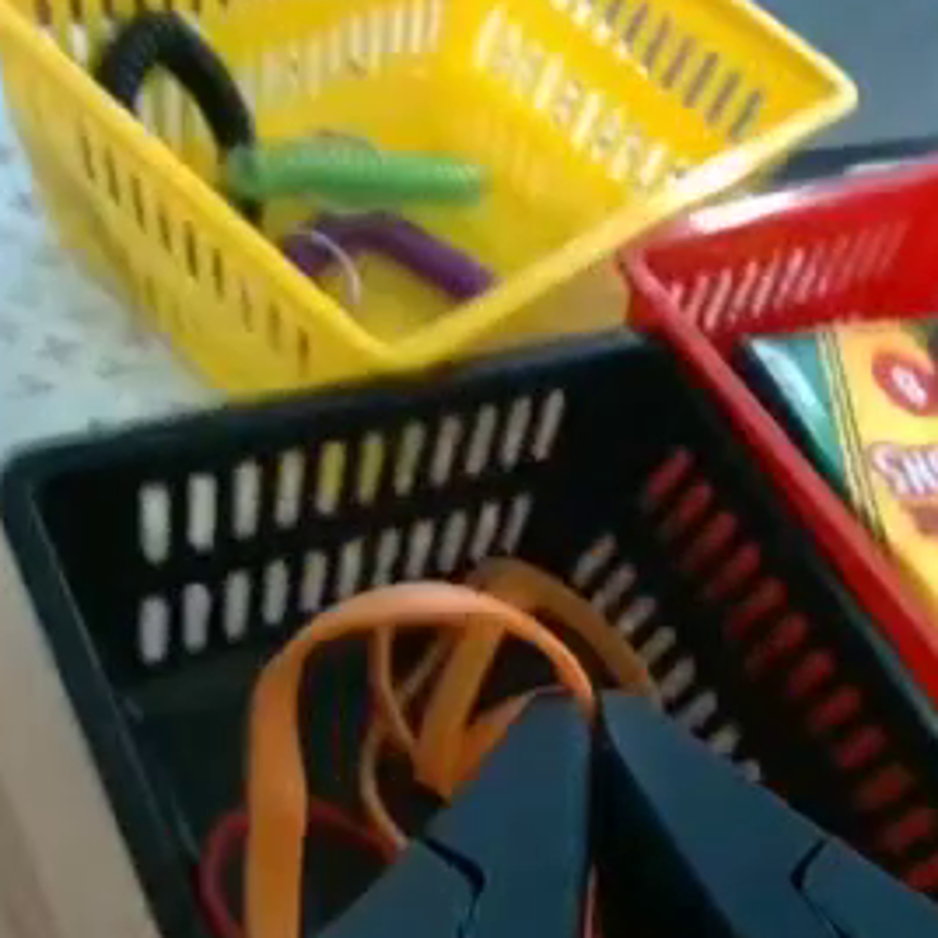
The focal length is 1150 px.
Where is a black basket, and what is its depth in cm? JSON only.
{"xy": [201, 523], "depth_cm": 16.9}
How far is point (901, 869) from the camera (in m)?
0.18
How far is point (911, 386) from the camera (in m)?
0.24
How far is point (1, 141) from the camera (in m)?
0.24
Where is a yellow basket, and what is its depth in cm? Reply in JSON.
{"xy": [565, 61], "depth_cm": 28.6}
